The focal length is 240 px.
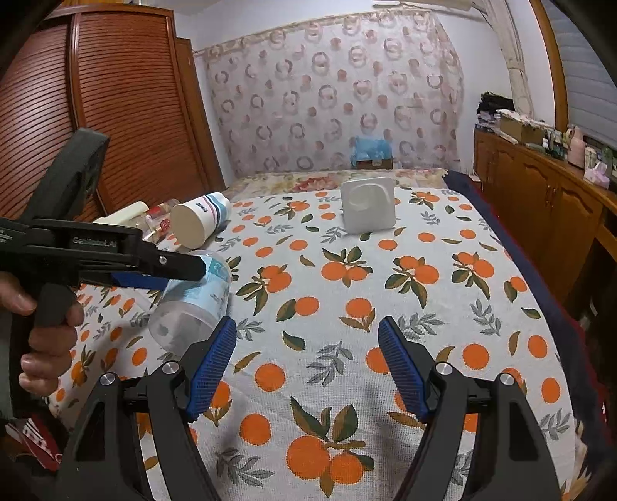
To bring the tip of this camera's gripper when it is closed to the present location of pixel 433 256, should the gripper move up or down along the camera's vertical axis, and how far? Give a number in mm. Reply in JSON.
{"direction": "up", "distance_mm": 40}

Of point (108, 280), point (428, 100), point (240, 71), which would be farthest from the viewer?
point (240, 71)

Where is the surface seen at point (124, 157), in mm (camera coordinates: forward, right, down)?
(753, -820, -456)

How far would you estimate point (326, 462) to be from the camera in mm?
95

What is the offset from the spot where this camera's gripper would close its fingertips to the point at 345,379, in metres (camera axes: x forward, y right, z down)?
(0.009, 0.023, 0.040)

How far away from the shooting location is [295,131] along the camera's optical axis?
1940mm

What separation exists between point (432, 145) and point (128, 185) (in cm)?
217.3

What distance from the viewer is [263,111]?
1.868m

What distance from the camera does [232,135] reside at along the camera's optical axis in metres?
2.056

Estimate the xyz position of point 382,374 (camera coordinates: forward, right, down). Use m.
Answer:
(0.135, 0.048, 0.074)

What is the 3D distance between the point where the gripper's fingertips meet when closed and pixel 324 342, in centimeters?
4.4

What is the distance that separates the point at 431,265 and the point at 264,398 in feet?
0.608

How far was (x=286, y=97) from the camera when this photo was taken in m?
1.755

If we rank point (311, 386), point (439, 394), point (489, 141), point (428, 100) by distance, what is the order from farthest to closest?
point (428, 100), point (489, 141), point (311, 386), point (439, 394)

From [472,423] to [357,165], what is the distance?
77.01 inches

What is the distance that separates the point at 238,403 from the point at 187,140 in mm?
1460

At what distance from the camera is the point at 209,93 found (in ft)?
5.879

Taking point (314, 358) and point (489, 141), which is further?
point (489, 141)

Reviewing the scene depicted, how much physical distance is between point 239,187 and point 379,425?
1.422 meters

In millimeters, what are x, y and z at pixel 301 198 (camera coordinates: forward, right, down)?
(396, -10, -105)

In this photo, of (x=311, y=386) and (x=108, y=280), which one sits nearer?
(x=311, y=386)

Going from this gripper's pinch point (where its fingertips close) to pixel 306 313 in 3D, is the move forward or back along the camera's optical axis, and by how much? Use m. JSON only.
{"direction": "forward", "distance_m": 0.062}

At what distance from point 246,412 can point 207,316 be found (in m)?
0.070

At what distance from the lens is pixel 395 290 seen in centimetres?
19.3

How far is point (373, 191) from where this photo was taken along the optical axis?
0.833ft

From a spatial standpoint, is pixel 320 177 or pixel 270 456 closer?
pixel 270 456

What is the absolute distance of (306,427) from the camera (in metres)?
0.115
